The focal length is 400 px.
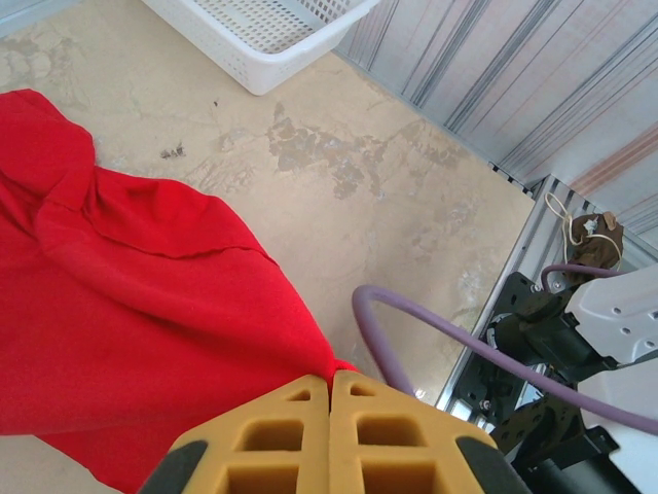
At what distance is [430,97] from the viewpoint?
2.248 feet

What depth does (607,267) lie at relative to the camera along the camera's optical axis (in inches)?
21.99

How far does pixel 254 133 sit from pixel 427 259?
0.288m

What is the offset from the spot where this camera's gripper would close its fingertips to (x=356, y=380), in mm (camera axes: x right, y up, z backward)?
(6, 6, 9)

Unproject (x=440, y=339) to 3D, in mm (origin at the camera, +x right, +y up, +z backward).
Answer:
(141, -115, -488)

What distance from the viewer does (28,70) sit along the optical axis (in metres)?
0.498

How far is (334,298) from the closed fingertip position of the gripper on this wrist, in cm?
38.3

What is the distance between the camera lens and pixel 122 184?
0.439m

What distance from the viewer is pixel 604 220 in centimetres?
57.8

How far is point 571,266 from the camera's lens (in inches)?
21.66

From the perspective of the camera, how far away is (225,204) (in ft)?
1.469

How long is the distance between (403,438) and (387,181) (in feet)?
1.689

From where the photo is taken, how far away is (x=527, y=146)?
0.645 metres

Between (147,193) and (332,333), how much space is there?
0.259 metres

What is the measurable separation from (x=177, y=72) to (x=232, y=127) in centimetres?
11.5

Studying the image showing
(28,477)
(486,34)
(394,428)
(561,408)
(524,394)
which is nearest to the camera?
(394,428)

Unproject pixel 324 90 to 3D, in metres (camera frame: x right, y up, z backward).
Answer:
(-0.001, 0.235, -0.609)

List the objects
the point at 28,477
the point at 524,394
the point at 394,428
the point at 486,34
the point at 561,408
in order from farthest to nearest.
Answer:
the point at 486,34, the point at 524,394, the point at 28,477, the point at 561,408, the point at 394,428

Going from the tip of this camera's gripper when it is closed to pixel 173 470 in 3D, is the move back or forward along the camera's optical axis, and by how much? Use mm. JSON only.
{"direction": "back", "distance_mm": 38}

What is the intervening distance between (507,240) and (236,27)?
516 millimetres

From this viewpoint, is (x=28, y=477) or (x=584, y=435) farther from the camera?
(x=28, y=477)

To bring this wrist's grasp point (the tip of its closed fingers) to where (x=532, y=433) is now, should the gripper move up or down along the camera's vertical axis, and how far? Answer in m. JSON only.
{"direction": "down", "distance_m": 0.078}

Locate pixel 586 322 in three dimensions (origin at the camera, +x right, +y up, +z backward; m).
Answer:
(0.228, -0.068, -0.345)

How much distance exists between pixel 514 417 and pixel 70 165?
0.471m

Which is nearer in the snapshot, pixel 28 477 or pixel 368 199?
pixel 28 477

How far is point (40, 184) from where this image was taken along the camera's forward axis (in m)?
0.397

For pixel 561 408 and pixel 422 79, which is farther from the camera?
pixel 422 79
